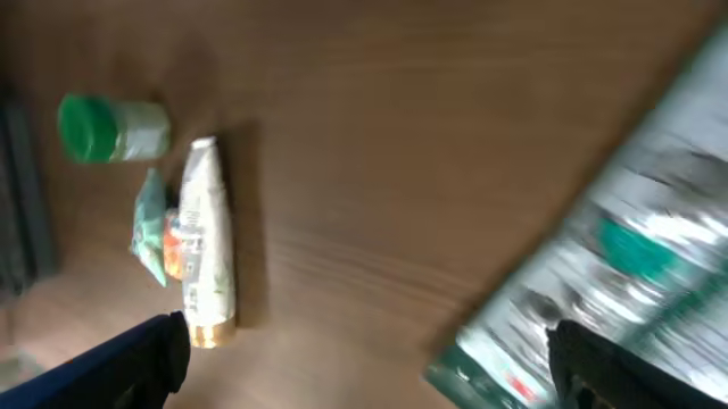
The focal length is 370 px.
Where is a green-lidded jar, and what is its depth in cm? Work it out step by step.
Position in the image: (115, 131)
Endpoints: (114, 101), (114, 161)
Apparent span = 161 - 101 = 60 px
Real span ≈ 6.2 cm
Depth = focal length * real span / apparent span = 370 * 6.2 / 60 = 38.2 cm
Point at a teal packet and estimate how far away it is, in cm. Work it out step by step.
Position in the image: (150, 206)
Endpoints: (147, 175), (148, 269)
Apparent span = sqrt((148 - 147)^2 + (269 - 175)^2) = 94 px
Real span ≈ 11.1 cm
Depth = focal length * real span / apparent span = 370 * 11.1 / 94 = 43.7 cm
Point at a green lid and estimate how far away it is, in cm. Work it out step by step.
Position in the image: (87, 124)
Endpoints: (88, 97), (88, 163)
Apparent span = 163 - 97 = 66 px
Real span ≈ 6.5 cm
Depth = focal length * real span / apparent span = 370 * 6.5 / 66 = 36.4 cm
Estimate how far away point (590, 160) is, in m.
0.221
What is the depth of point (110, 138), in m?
0.364
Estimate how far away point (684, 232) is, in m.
0.186
